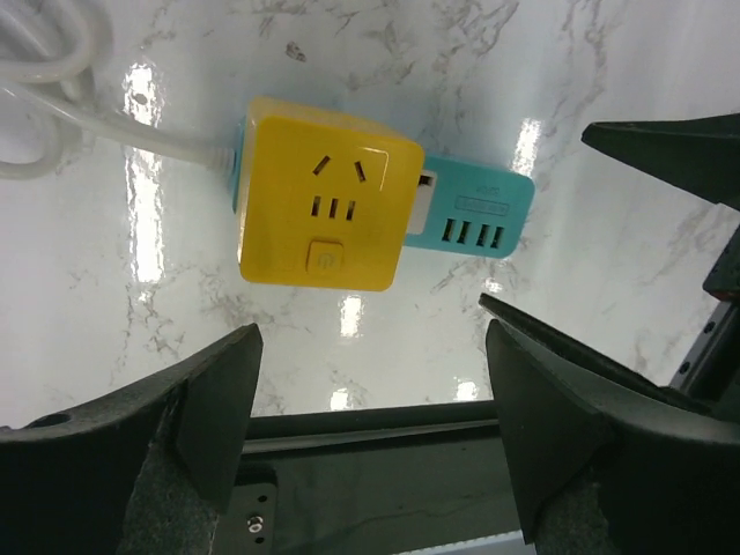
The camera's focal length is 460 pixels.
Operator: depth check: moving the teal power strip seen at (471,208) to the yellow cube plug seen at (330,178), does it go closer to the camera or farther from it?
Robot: closer
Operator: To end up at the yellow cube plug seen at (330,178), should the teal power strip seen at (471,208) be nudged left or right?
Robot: left
